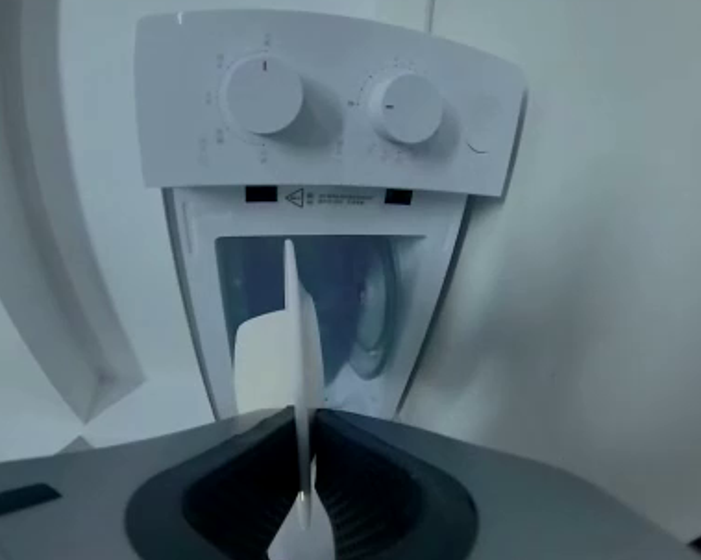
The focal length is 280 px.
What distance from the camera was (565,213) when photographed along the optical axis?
0.166 m

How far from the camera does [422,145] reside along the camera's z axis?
16.1 centimetres

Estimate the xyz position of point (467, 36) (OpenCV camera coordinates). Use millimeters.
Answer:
(125, -245, 220)

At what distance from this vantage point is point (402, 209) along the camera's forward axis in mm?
219

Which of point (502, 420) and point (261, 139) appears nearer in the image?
point (261, 139)

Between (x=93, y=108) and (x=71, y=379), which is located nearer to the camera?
(x=93, y=108)

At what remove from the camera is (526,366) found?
0.201 metres

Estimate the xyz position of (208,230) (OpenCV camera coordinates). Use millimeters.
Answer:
(-101, -35, 181)

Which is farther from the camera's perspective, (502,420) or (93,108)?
(93,108)

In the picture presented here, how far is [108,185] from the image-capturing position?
1.303ft

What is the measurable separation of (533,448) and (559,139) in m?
0.229

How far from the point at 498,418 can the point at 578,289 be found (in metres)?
0.134

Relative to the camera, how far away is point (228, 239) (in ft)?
0.668

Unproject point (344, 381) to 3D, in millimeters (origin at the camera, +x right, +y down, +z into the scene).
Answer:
(-7, 166, 442)

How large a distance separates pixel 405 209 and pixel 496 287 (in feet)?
0.344

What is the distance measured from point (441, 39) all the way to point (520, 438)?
29.0 centimetres

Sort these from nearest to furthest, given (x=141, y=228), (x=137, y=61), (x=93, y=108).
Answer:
(x=137, y=61), (x=93, y=108), (x=141, y=228)

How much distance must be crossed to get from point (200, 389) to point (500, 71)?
87.2 cm

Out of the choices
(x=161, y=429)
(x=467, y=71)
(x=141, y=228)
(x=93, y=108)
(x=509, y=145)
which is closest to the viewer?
(x=467, y=71)

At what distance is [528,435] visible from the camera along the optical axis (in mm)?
193

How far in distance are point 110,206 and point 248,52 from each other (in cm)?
51.9

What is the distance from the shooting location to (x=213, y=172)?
0.444 ft

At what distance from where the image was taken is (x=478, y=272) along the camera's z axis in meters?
0.255
